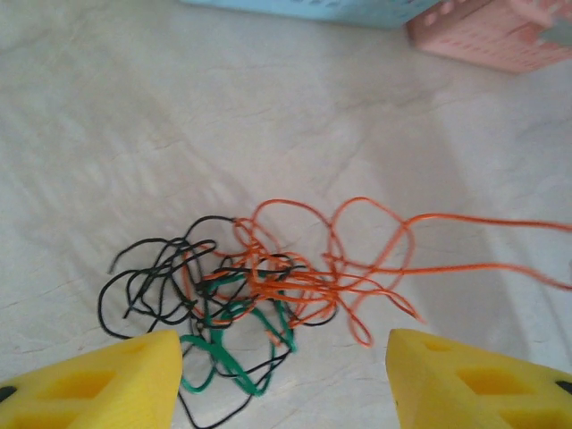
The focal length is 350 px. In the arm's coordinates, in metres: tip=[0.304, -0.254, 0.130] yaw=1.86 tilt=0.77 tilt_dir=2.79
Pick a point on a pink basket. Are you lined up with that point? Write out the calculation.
Pink basket: pixel (493, 33)
Going straight down, the gripper lands at: (176, 305)
Error right in the image ≈ 0.234 m
Error up in the image ≈ 0.209 m
Image right, in the arm's axes = (cos(yaw), sin(yaw)) = (cos(1.86), sin(1.86)) = (-0.285, 0.958)
Image up, in the arm's axes = (-sin(yaw), cos(yaw)) = (-0.958, -0.285)
Move = error right × image right + error up × image up = 0.234 × (-0.285, 0.958) + 0.209 × (-0.958, -0.285) = (-0.267, 0.165) m
New position = tip + move = (0.304, -0.254) + (-0.267, 0.165) = (0.037, -0.089) m
Distance to move = √((-0.267)² + 0.165²) = 0.314 m
Lined up (within 0.02 m)? 0.314 ≥ 0.02, so no
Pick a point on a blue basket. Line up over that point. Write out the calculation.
Blue basket: pixel (382, 13)
Going straight down, the gripper lands at: (176, 305)
Error right in the image ≈ 0.137 m
Error up in the image ≈ 0.208 m
Image right, in the arm's axes = (cos(yaw), sin(yaw)) = (cos(1.86), sin(1.86)) = (-0.285, 0.958)
Image up, in the arm's axes = (-sin(yaw), cos(yaw)) = (-0.958, -0.285)
Move = error right × image right + error up × image up = 0.137 × (-0.285, 0.958) + 0.208 × (-0.958, -0.285) = (-0.238, 0.072) m
New position = tip + move = (0.304, -0.254) + (-0.238, 0.072) = (0.066, -0.182) m
Distance to move = √((-0.238)² + 0.072²) = 0.249 m
Lined up before the move (within 0.02 m)? 0.249 ≥ 0.02, so no
